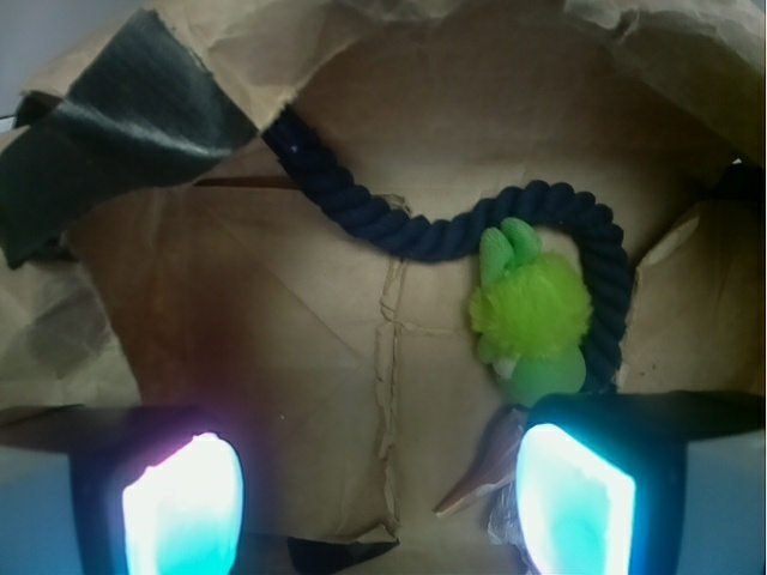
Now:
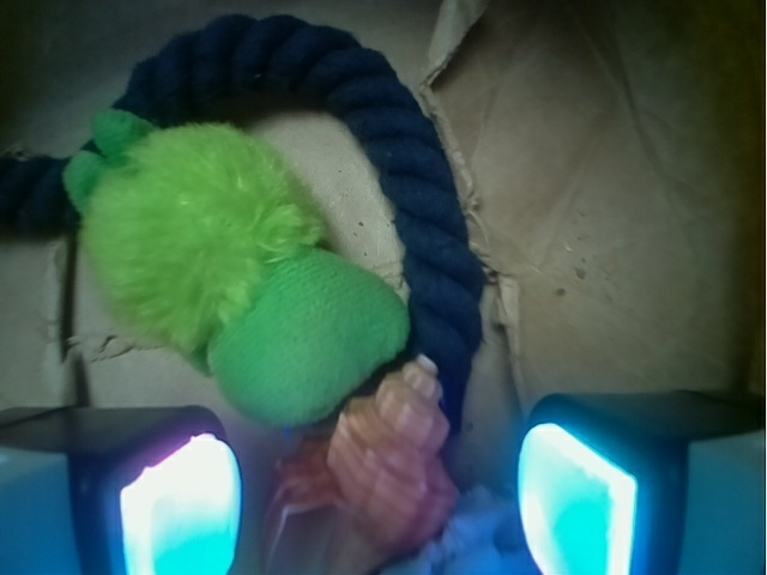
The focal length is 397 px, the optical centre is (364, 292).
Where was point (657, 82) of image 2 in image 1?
[736, 292]
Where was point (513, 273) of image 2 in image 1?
[627, 361]
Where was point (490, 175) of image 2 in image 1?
[640, 309]
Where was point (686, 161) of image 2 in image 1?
[728, 335]
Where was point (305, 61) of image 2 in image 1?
[587, 225]
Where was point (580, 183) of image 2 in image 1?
[677, 326]
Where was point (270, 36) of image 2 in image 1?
[578, 207]
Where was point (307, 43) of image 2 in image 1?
[593, 217]
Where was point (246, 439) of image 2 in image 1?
[479, 399]
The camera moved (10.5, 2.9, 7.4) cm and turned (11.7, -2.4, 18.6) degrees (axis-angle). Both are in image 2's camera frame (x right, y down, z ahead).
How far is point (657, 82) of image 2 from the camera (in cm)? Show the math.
In image 1: (736, 292)
Lens distortion: too large to triangulate
Depth by eye ≈ 9.1 cm
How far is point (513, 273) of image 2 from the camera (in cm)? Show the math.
In image 1: (627, 361)
Lens distortion: too large to triangulate
Depth by eye ≈ 9.4 cm
